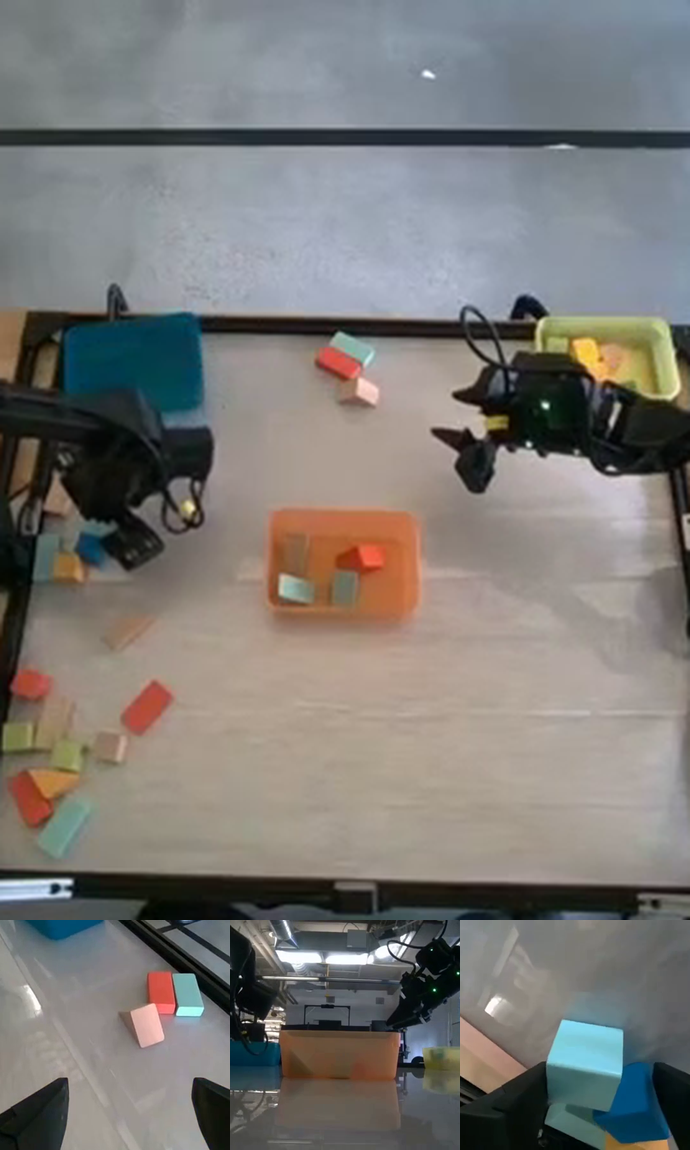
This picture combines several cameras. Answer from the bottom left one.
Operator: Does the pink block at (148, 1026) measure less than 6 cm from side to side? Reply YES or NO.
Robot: YES.
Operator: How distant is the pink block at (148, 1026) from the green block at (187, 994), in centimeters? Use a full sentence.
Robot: Between the green block at (187, 994) and the pink block at (148, 1026), the distance is 7.1 cm.
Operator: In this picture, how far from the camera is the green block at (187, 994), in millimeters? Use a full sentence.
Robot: Seen from the camera, the green block at (187, 994) lies at a depth of 283 mm.
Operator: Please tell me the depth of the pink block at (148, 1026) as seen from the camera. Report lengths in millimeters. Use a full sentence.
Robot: Looking through the camera, the pink block at (148, 1026) is about 257 mm away.
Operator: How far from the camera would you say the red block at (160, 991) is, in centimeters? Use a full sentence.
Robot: The red block at (160, 991) sits 28.7 cm from the camera.
